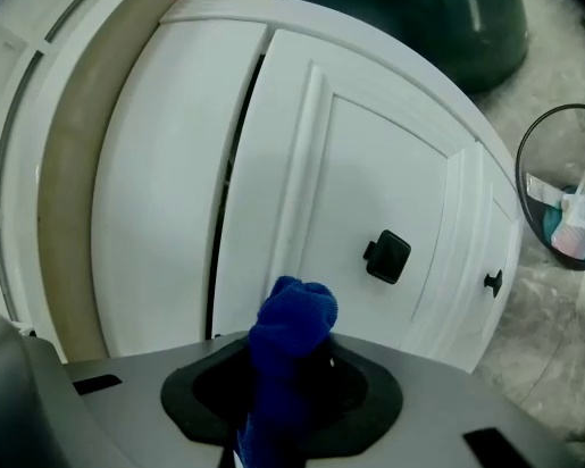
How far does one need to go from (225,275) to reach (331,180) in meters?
0.089

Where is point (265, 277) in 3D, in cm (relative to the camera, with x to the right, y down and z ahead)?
(-1.6, 2.6, 10.0)

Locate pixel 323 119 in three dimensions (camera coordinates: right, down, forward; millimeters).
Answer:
(20, -72, 99)

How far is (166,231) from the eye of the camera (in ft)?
0.287

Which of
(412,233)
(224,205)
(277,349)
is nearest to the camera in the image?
(277,349)

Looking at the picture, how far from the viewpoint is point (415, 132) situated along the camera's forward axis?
0.116 m

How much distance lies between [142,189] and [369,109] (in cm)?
16.2

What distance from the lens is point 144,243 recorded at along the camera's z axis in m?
0.086

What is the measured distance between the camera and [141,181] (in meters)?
0.081

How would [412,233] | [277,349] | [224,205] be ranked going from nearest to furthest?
[277,349]
[224,205]
[412,233]

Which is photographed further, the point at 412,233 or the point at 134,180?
the point at 412,233

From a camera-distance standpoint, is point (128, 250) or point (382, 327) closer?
point (128, 250)

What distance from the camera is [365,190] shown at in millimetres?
115

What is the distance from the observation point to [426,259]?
133 mm

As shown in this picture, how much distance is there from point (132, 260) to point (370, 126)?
18.8 centimetres

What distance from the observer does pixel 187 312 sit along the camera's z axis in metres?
0.095

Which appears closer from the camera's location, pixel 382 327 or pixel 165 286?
pixel 165 286

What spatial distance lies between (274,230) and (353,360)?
0.078 meters

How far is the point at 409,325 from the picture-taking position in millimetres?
140

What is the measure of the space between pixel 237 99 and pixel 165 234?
93 mm

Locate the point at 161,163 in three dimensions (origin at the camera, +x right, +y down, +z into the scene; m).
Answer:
(-0.076, -0.044, 0.083)

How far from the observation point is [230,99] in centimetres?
8.5

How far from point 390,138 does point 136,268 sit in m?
0.201
